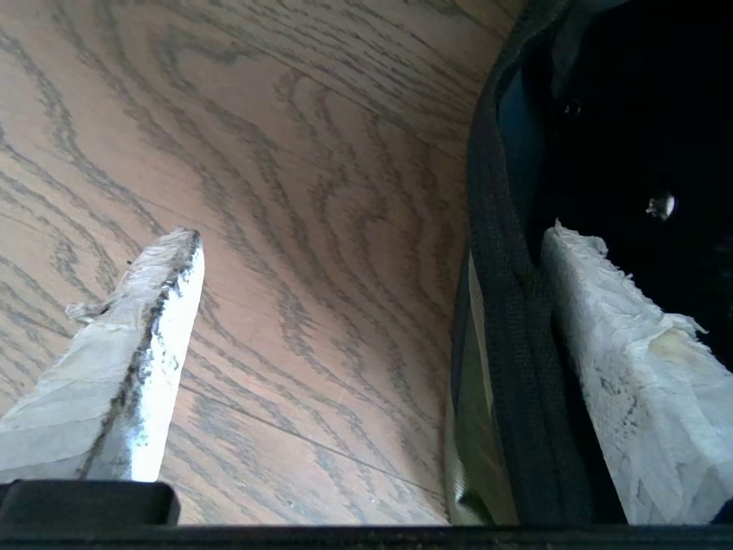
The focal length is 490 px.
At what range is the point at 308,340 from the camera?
7.93 inches

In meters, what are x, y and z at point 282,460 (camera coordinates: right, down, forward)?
(-0.037, 0.081, 0.213)

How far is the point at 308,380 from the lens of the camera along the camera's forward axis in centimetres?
20.6

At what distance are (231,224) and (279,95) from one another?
5.1cm

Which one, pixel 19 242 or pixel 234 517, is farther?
pixel 234 517

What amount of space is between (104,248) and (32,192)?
0.104 feet

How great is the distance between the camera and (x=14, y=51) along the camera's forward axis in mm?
160

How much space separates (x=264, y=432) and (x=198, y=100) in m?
0.14

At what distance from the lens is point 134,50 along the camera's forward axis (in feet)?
0.54

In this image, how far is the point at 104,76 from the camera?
0.17 meters

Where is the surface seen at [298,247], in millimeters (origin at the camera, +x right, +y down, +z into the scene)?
(-27, -11, 191)

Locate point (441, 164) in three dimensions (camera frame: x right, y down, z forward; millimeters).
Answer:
(29, -42, 192)

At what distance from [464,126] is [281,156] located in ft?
0.23

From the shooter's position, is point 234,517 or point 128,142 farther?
point 234,517

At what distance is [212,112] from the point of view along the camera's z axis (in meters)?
0.17

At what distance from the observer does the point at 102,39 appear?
0.16 metres

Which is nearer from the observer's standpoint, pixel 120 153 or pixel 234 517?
pixel 120 153

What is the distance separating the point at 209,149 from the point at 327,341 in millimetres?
88

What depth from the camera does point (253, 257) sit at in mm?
190

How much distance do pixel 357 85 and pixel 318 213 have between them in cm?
4.9

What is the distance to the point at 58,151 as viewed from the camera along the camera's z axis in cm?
17.0
